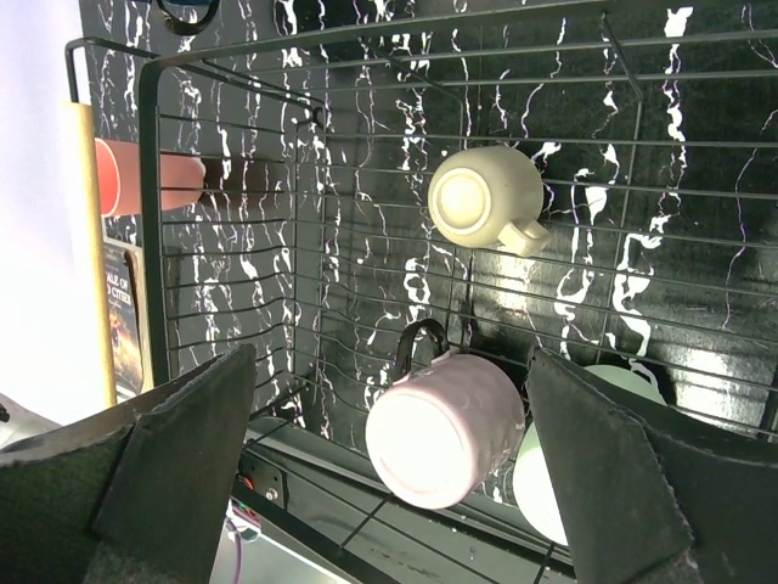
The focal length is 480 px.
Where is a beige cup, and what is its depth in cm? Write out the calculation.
Pixel: (484, 197)
Endpoints: (430, 212), (542, 196)
Apparent span = sqrt((542 - 430)**2 + (212 - 196)**2) = 113 px
Real span ~ 7.0 cm
Distance from the camera = focal length * real span / apparent span = 480 * 7.0 / 113 = 29.7 cm
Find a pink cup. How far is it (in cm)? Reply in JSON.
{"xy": [182, 173], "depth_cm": 52.3}
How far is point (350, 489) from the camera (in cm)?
50.3
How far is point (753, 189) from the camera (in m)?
0.273
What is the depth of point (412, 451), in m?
0.303
